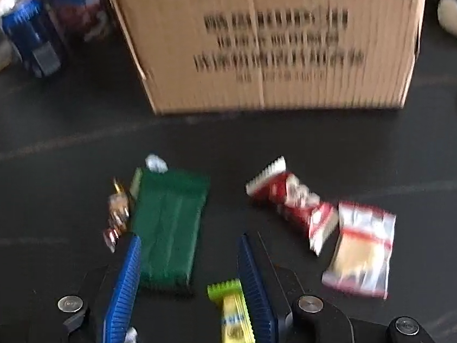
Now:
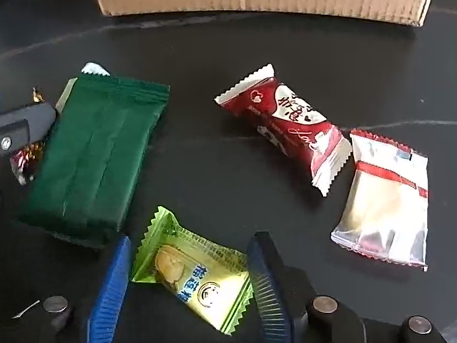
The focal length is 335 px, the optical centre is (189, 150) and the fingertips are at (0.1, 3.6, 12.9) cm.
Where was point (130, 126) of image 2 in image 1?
[186, 208]
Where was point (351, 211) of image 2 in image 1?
[335, 260]
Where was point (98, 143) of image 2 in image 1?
[166, 221]
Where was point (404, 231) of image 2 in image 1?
[372, 272]
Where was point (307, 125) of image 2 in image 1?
[307, 208]
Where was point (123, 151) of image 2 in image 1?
[184, 226]
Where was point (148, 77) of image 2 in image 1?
[193, 168]
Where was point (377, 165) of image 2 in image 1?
[355, 229]
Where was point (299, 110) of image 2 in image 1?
[302, 197]
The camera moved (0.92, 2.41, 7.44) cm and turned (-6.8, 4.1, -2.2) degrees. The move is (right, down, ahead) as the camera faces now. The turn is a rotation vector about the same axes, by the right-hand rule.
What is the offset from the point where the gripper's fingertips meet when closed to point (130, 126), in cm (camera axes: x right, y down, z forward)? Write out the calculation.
In image 1: (186, 208)
Lens distortion: small
Without the rotation = (186, 208) rotated by (6.8, -4.1, 2.2) degrees = (161, 167)
Disparity in y = 167 − 126 = 41 px
Pixels from centre = 167 − 150 = 17 px
Depth = (focal length × move down − pixels from centre × move ahead) / disparity = (335 × 2.41 − 17 × 7.44) / 41 = (807.35 − 126.48) / 41 = 680.87 / 41 = 16.6 cm
Right of the camera = (x − centre x) × depth / focal length = (130 − 189) × 16.6 / 335 = -2.9 cm
Down from the camera = (y − centre y) × depth / focal length = (126 − 150) × 16.6 / 335 = -1.2 cm
From the fingertips = (right, down, depth) − fingertips = (-2.9, -1.2, 16.6) − (0.1, 3.6, 12.9) = (-3.0, -4.8, 3.7) cm
Between the fingers? no
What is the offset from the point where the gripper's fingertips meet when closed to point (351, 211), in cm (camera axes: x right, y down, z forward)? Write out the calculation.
In image 1: (335, 260)
Lens distortion: too large to triangulate
Depth ≈ 12.1 cm
Right of the camera ≈ 6.4 cm
Down from the camera ≈ 2.4 cm
From the fingertips = (right, down, depth) − fingertips = (6.4, 2.4, 12.1) − (0.1, 3.6, 12.9) = (6.3, -1.2, -0.8) cm
Between the fingers? no
